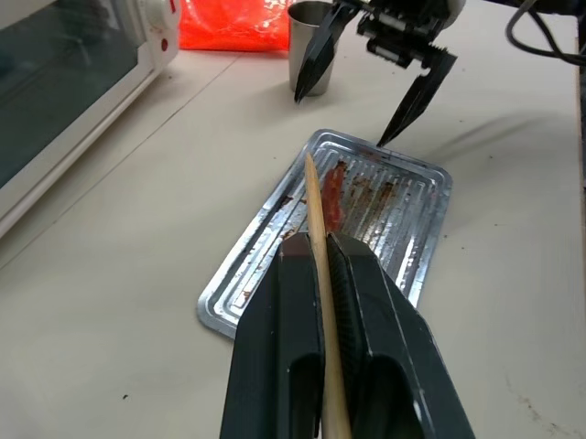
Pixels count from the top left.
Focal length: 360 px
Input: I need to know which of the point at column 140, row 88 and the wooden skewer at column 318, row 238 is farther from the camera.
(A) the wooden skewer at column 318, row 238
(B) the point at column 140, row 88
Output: B
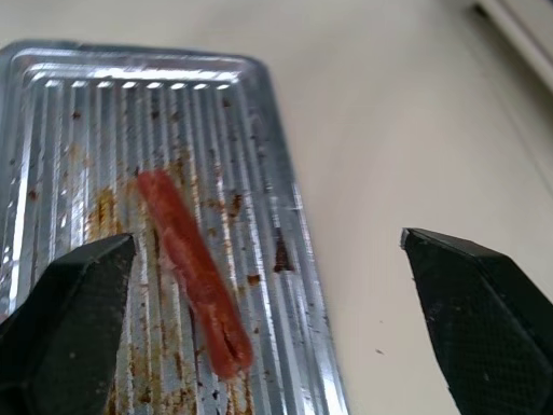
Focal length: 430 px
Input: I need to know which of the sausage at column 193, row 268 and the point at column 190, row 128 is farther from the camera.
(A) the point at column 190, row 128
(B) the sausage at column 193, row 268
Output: A
